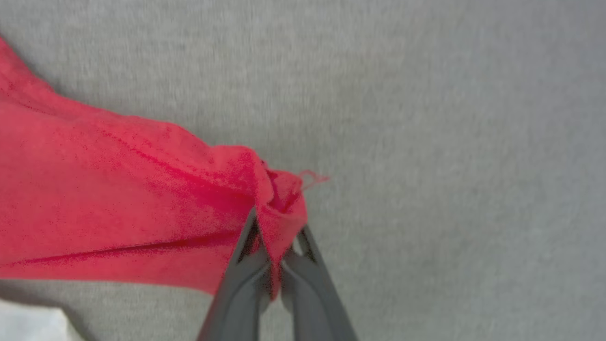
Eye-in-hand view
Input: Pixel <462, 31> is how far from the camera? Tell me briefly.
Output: The camera is separated from pixel <462, 31> by 18.8 cm.
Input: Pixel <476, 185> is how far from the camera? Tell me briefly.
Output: The camera is separated from pixel <476, 185> by 18.2 cm.
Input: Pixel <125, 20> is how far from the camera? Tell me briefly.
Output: The camera is separated from pixel <125, 20> by 15.4 cm.
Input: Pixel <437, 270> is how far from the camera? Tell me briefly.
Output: The camera is separated from pixel <437, 270> by 17.8 cm.
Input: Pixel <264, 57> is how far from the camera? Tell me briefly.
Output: The camera is separated from pixel <264, 57> by 16.6 cm.
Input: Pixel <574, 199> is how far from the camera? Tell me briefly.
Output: The camera is separated from pixel <574, 199> by 19.0 cm.
